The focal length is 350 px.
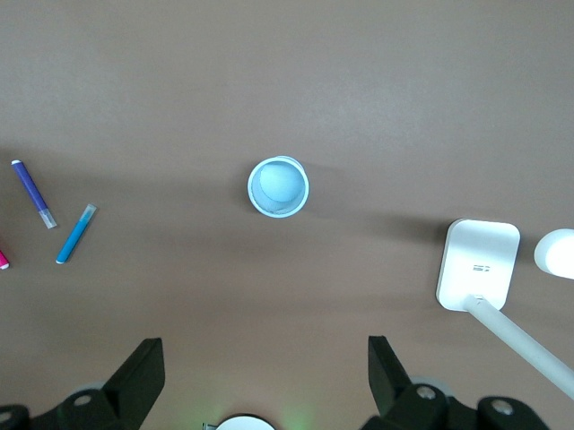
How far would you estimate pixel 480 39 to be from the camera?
543mm

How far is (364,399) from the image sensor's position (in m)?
0.685

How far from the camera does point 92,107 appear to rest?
596 millimetres

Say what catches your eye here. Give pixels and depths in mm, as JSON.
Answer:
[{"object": "blue cup", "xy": [279, 187], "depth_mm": 600}, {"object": "white lamp stand", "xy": [477, 265], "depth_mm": 598}]

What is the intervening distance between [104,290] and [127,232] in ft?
0.428

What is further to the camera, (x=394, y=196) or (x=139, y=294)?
(x=139, y=294)

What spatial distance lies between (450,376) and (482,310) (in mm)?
190

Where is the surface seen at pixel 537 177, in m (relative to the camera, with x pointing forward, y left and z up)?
(0.581, -0.421, 0.065)

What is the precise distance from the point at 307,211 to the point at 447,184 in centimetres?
24.6

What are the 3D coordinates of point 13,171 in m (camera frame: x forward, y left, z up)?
(0.626, 0.503, 0.082)

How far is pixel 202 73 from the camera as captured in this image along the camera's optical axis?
57.5cm

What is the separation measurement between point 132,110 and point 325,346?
554 millimetres

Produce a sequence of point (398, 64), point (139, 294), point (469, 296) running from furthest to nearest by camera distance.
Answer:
point (139, 294) > point (469, 296) > point (398, 64)

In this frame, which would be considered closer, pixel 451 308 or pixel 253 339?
pixel 451 308

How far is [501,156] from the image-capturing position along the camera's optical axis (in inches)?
22.74

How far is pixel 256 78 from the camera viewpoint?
1.878ft

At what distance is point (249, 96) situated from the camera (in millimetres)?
579

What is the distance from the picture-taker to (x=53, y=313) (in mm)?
681
